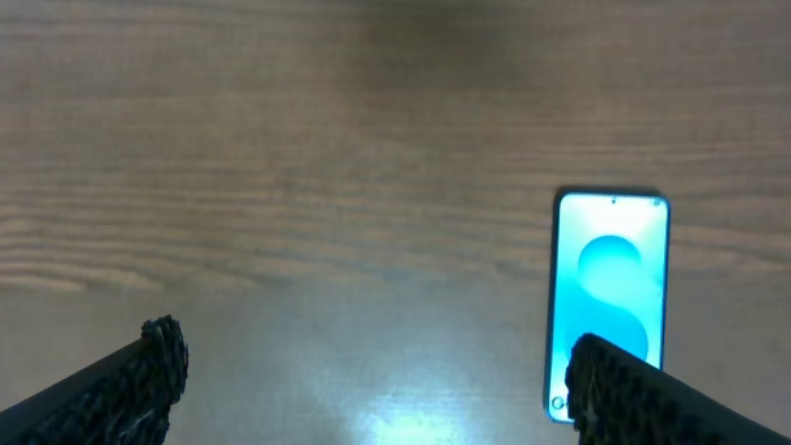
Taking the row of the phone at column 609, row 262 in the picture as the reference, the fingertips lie below it.
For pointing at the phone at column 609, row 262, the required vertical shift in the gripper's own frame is down.
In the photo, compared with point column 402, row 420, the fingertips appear higher.
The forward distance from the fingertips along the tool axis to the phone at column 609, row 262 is 0.173 meters.
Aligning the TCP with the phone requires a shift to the right.
